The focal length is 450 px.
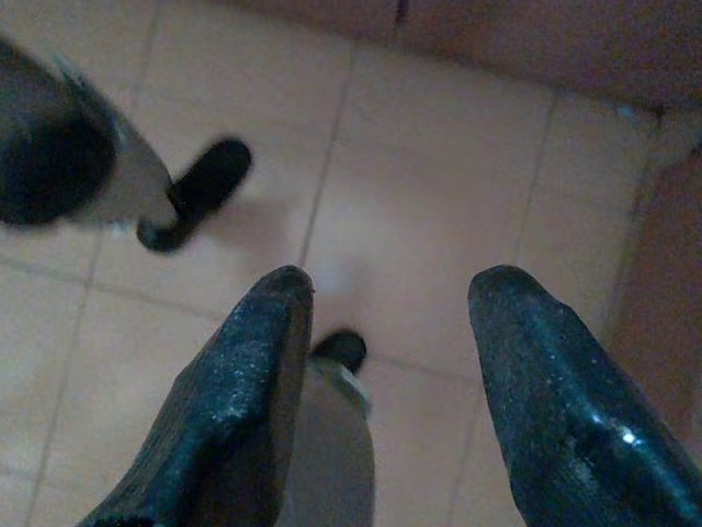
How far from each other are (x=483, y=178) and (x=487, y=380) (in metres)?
0.592

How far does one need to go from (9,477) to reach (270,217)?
537 mm

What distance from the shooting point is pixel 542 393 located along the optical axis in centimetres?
6.4

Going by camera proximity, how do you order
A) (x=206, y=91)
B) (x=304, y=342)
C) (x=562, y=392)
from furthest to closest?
(x=206, y=91)
(x=304, y=342)
(x=562, y=392)

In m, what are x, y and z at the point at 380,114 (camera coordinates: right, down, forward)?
(0.040, -0.209, 0.637)

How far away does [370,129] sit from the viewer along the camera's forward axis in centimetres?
63.7

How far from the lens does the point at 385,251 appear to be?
64.0 cm

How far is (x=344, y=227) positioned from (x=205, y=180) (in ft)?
0.684

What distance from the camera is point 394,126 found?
2.092ft

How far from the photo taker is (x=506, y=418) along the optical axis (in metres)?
0.078

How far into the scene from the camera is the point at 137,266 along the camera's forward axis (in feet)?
2.102

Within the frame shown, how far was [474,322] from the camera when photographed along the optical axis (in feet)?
0.323

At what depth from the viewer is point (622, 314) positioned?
0.594 metres

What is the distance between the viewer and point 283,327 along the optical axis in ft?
0.229

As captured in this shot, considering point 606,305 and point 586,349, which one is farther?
point 606,305

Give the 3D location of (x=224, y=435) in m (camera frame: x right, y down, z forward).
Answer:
(-0.016, 0.022, 0.055)

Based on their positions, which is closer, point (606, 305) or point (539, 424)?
point (539, 424)

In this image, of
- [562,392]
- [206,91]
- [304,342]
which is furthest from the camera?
[206,91]

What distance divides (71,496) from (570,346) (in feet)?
2.627

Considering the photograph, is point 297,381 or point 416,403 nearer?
point 297,381

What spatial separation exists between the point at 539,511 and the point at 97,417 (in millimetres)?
734

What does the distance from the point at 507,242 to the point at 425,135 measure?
0.196 meters

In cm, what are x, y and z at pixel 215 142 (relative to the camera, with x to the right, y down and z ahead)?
(-19.9, -16.8, 63.4)
